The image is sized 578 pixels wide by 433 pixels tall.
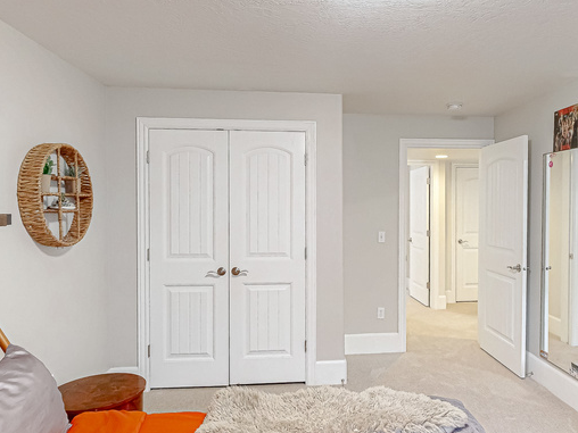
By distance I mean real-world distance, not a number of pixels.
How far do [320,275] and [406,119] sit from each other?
1.91 meters

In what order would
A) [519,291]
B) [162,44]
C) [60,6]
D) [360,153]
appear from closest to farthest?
[60,6]
[162,44]
[519,291]
[360,153]

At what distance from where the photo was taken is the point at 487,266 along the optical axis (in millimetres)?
4410

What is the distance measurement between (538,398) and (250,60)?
3235 millimetres

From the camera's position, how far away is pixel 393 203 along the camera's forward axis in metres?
4.71

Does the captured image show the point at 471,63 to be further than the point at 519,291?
No

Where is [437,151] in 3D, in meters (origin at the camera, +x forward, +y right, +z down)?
(6.12, 2.02, -0.87)

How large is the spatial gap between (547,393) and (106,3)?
392cm

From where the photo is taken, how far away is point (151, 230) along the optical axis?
12.8ft

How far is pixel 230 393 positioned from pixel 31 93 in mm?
2008

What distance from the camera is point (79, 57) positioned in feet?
10.2

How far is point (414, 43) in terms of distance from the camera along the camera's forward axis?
259 cm

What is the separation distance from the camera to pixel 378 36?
98.7 inches

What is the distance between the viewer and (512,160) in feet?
12.7

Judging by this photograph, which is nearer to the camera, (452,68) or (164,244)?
(452,68)

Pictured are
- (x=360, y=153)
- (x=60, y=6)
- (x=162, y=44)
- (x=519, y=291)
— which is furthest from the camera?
(x=360, y=153)

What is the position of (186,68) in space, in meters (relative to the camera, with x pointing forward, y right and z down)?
(3.27, -0.67, -1.00)

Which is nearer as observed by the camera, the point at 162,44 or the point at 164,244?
the point at 162,44

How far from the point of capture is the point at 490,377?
388 cm

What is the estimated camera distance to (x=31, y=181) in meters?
2.76

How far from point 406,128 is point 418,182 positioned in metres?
3.04

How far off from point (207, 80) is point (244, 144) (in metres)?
0.58

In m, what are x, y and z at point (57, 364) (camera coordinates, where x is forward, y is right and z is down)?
(3.09, -1.39, 0.91)
